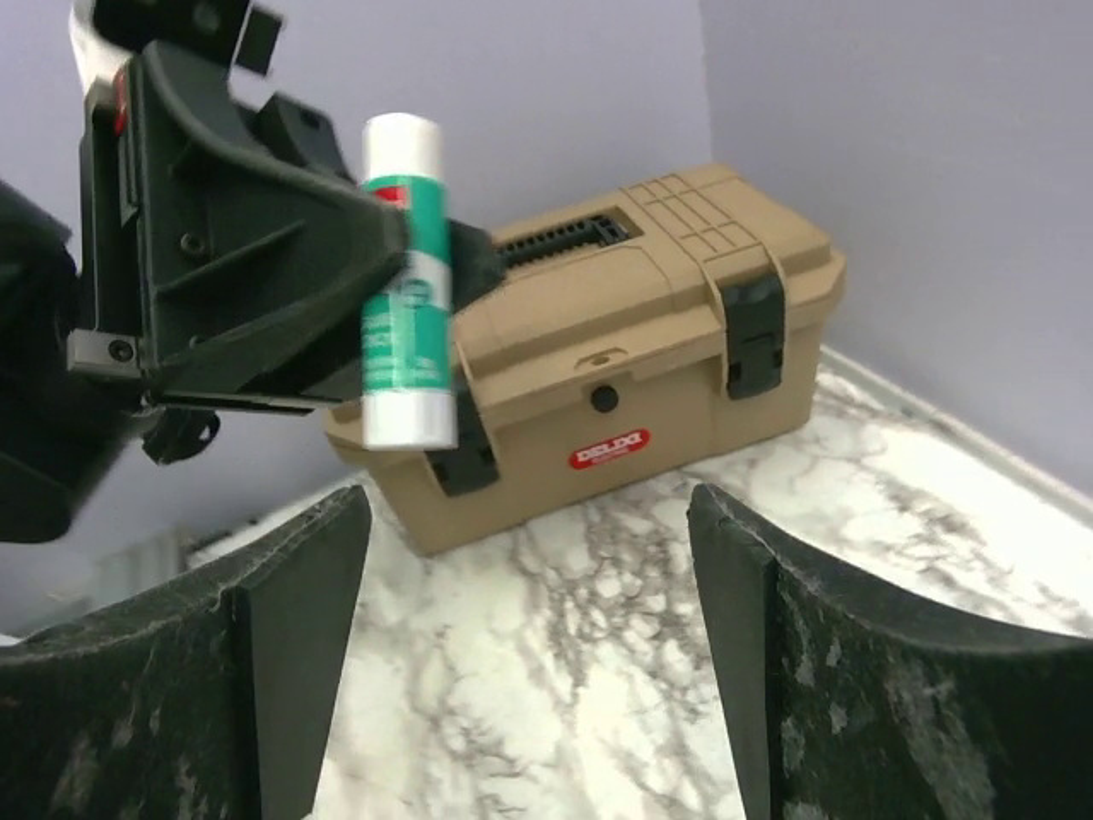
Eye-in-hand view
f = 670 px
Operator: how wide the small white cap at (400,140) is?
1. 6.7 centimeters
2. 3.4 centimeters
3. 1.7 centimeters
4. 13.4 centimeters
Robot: 3
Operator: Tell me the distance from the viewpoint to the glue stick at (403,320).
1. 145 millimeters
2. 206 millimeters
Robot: 1
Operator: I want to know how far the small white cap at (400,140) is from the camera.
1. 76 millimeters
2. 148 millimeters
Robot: 2
